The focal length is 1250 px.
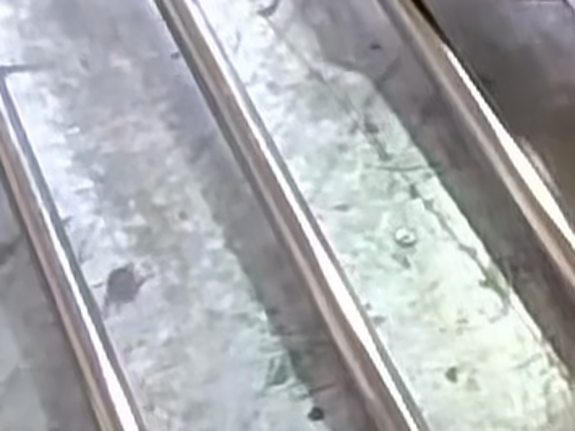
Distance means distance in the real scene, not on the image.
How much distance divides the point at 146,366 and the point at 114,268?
50 mm

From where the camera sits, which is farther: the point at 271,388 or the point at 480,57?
the point at 480,57

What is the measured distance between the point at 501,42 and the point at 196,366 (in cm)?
23.3

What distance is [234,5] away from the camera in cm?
63.0

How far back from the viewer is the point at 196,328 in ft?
1.709

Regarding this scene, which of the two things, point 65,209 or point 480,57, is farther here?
point 480,57

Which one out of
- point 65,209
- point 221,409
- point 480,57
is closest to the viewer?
point 221,409

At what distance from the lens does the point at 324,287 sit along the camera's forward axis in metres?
0.503

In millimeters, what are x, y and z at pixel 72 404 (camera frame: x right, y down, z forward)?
(-87, 76, 496)

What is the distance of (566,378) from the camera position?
1.696ft

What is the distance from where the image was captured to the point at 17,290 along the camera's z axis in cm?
52.9

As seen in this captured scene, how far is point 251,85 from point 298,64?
1.00 inches

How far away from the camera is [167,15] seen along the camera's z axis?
0.615 metres

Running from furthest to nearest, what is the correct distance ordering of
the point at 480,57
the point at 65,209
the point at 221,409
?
the point at 480,57 > the point at 65,209 > the point at 221,409

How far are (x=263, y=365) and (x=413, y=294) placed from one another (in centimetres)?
7.3

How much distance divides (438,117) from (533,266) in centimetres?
8.7

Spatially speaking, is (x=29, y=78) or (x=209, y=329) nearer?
(x=209, y=329)

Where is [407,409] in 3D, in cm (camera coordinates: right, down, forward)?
(4.5, 7.3, 47.5)

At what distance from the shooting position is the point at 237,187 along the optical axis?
0.562 metres

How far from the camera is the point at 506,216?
0.562 m

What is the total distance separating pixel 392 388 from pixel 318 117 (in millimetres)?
157

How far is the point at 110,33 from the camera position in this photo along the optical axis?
0.617m

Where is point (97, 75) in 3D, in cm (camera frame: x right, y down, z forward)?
(-9.2, -6.8, 60.0)
